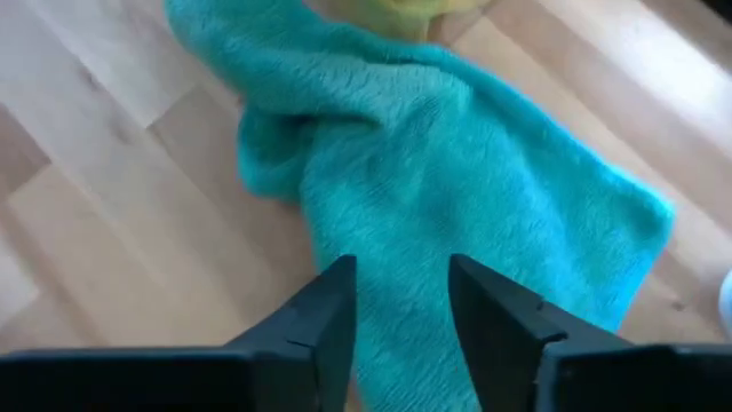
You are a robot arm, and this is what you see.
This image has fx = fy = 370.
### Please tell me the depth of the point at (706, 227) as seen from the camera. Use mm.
About 191 millimeters.

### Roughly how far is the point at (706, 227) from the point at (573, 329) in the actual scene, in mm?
About 187 millimeters.

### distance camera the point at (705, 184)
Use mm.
About 195 millimeters.

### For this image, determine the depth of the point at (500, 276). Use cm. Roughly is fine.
About 9 centimeters.

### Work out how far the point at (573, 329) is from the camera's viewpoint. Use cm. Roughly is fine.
About 6 centimeters.

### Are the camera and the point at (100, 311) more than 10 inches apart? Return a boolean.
False

